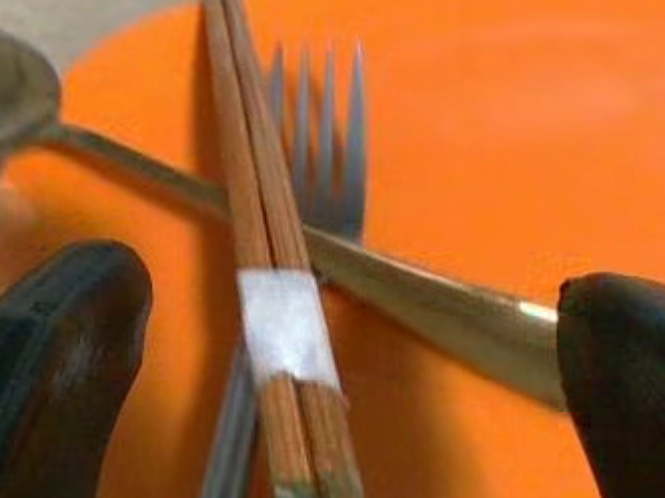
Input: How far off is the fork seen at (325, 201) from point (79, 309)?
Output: 3.8 in
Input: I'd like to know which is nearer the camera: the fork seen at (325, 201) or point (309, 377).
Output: point (309, 377)
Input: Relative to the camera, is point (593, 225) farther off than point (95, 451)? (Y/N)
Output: Y
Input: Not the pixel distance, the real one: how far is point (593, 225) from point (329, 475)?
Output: 3.3 in
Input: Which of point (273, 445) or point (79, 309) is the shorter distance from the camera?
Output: point (79, 309)
